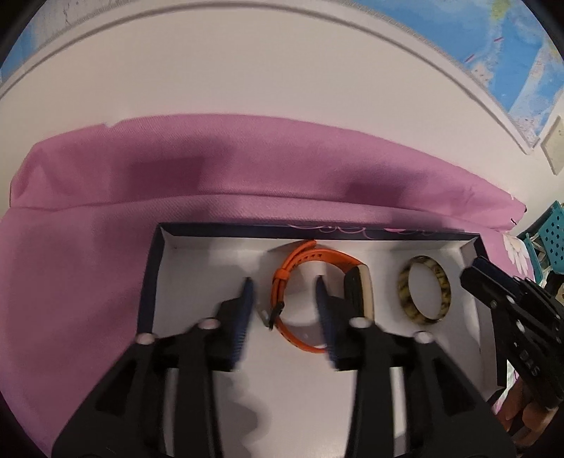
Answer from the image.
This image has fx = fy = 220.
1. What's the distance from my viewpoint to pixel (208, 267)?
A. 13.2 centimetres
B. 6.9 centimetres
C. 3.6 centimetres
A
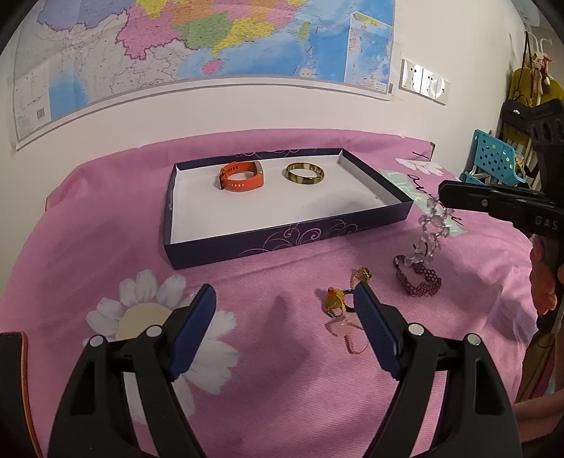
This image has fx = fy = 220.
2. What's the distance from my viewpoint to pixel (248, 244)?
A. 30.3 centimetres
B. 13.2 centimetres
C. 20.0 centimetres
C
